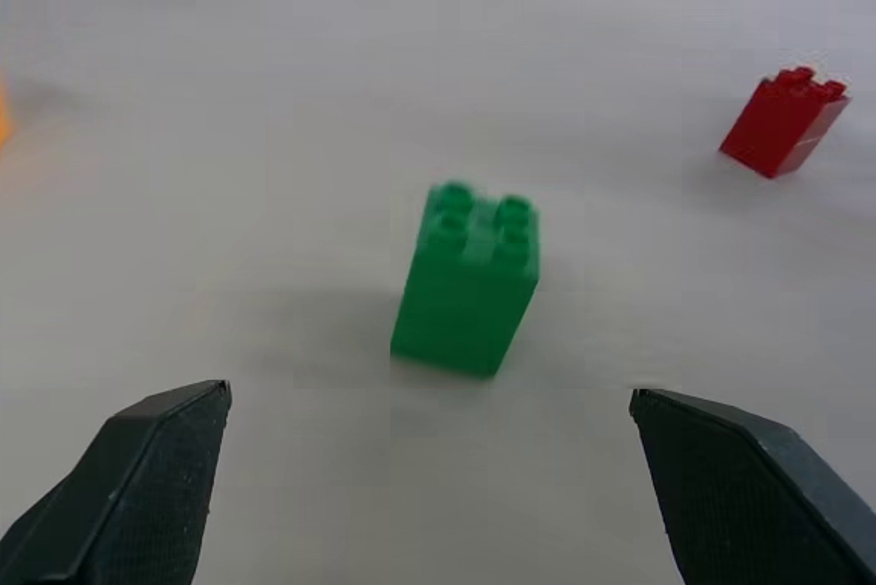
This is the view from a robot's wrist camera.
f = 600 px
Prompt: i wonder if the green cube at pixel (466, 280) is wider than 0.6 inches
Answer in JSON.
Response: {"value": true}

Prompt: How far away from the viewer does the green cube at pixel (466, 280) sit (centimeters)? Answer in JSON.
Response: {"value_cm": 14.3}

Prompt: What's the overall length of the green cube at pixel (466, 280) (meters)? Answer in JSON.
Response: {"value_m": 0.046}

